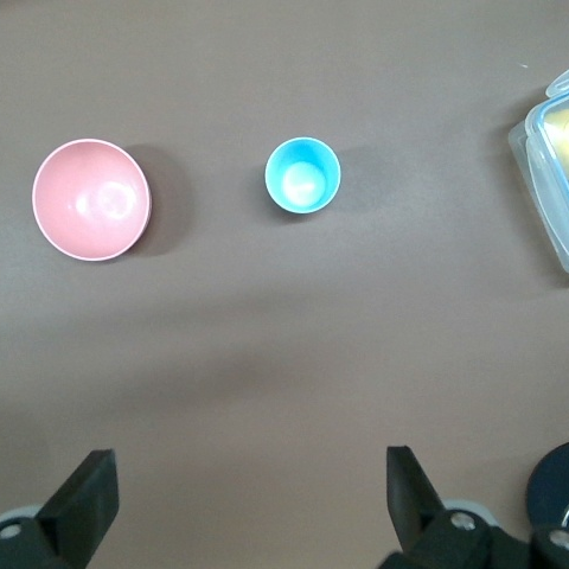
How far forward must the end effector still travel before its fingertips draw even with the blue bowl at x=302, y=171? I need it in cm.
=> 39 cm
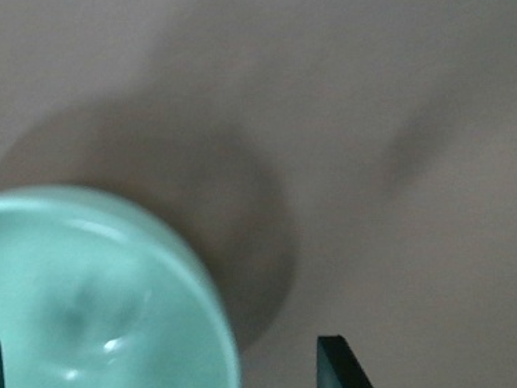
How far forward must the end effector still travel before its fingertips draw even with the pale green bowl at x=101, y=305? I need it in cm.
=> 6 cm
